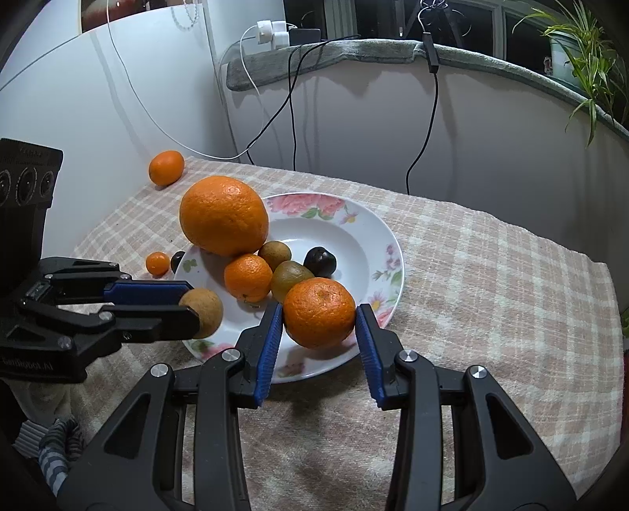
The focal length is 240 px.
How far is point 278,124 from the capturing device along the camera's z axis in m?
0.492

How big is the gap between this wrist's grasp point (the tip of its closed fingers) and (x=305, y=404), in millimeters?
62

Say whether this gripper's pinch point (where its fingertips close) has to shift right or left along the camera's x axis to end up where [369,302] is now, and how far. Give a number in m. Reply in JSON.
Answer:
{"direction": "right", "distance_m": 0.034}

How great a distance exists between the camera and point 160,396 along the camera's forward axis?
0.173ft

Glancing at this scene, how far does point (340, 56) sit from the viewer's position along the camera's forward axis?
0.998 ft

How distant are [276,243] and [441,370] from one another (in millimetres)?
156

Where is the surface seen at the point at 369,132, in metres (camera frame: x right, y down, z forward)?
(0.098, -0.214, 0.402)

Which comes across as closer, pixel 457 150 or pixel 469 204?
pixel 457 150

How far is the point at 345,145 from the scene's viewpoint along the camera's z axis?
450 mm

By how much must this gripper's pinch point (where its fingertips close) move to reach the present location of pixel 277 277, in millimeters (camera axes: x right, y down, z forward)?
(-29, -16, 40)

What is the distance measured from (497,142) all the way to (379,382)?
1.327 feet

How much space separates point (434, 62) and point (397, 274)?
30.4cm

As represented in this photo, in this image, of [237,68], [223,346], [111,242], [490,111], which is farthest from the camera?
[237,68]

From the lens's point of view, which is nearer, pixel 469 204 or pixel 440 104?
pixel 440 104

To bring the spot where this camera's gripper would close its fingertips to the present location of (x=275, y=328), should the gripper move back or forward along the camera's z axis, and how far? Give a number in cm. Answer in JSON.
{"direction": "back", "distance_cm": 2.6}

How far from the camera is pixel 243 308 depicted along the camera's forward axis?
0.184 m

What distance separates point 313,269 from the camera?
18.6cm

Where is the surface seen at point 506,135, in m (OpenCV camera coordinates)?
(0.300, -0.179, 0.264)

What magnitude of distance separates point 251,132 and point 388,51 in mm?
389

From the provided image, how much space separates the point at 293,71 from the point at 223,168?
9.20 inches

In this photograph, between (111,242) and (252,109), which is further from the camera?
(252,109)

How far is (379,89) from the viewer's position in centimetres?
33.5

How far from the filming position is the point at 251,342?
88 millimetres

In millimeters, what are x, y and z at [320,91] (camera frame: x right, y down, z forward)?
(8, -298, 390)

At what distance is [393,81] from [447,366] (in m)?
0.398

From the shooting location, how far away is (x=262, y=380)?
0.073 m

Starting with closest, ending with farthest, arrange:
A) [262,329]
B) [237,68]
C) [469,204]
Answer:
[262,329] → [469,204] → [237,68]
